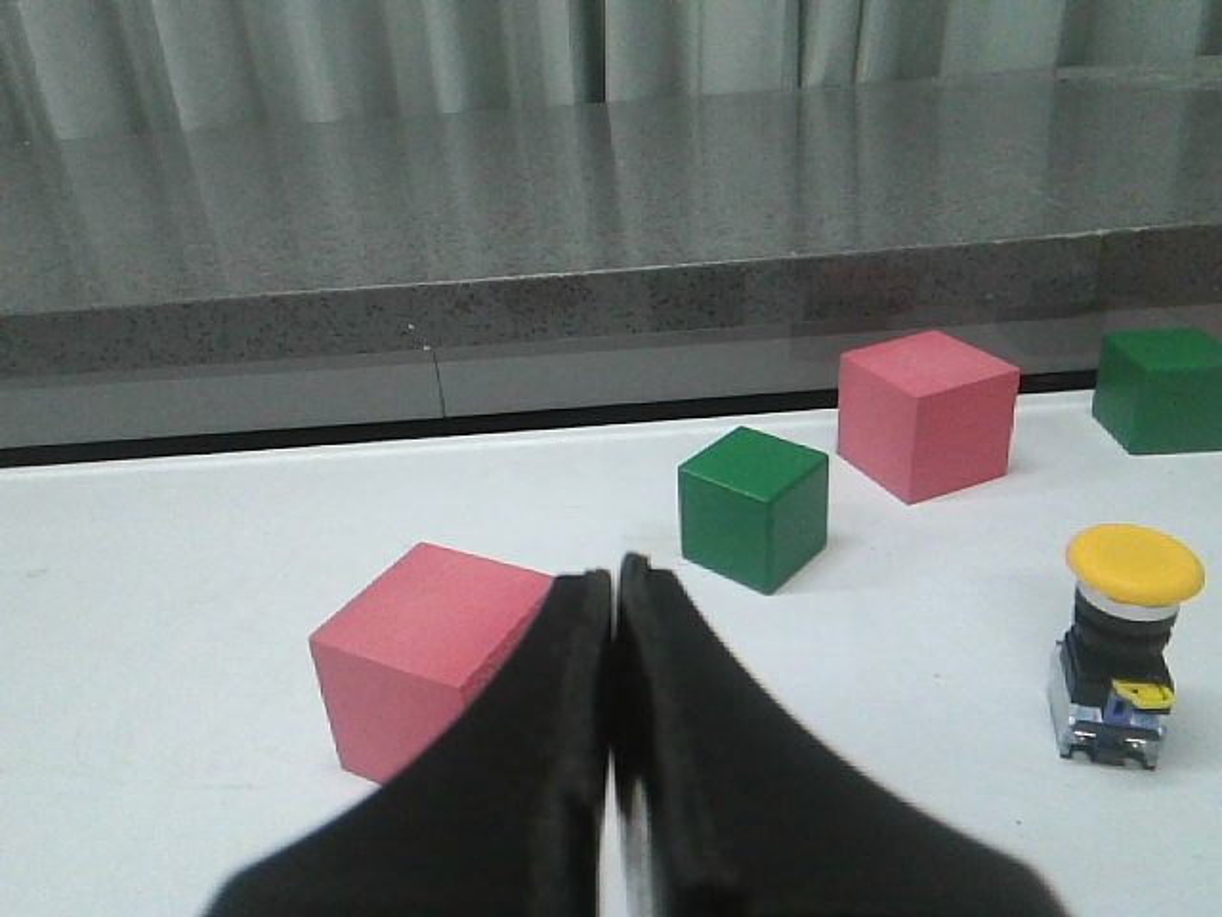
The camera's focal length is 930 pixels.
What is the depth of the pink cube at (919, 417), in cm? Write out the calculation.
Actual size ≈ 8.1 cm
Endpoints: (839, 417), (1012, 417)
Apparent size = 1012 − 839 = 173 px
Depth = focal length × actual size ÷ apparent size = 930 × 8.1 ÷ 173 = 43.5 cm
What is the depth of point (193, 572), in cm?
44.5
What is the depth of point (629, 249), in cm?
53.9
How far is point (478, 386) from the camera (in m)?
0.547
